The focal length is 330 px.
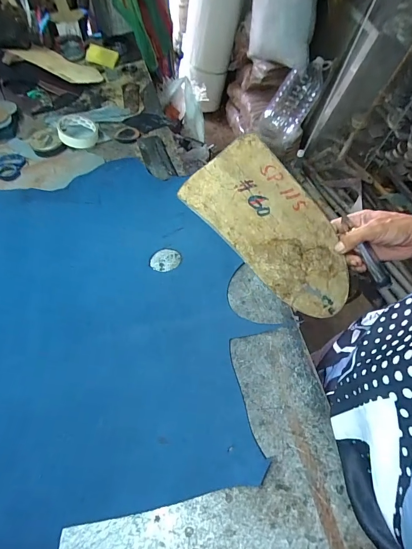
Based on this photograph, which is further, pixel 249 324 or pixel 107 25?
pixel 107 25

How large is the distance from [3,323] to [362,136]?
183.8cm

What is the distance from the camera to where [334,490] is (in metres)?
0.40

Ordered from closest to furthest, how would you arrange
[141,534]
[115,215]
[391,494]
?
[391,494], [141,534], [115,215]

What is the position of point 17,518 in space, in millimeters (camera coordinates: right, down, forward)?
(-221, 285, 381)

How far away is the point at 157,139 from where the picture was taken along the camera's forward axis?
74.8cm

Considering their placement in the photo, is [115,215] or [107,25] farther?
[107,25]

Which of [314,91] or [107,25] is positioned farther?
[314,91]

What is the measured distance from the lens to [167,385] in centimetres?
46.5

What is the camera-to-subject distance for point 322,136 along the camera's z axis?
72.76 inches

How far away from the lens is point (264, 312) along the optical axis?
0.51 metres

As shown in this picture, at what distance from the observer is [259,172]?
480mm

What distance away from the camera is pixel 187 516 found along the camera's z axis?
0.39 m

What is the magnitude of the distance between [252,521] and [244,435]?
0.296ft

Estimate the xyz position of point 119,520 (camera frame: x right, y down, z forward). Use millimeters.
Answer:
(-103, 293, 389)

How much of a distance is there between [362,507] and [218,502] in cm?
16.1

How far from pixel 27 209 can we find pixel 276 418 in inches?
22.09

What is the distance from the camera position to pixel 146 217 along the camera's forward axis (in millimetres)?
606

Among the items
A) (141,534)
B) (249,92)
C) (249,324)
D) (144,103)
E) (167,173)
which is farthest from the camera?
(249,92)

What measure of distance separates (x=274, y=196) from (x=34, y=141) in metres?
0.57

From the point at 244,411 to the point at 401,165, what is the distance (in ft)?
5.35

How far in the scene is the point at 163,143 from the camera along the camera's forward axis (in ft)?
2.46

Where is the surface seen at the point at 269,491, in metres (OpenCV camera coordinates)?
(0.077, 0.266, 0.399)
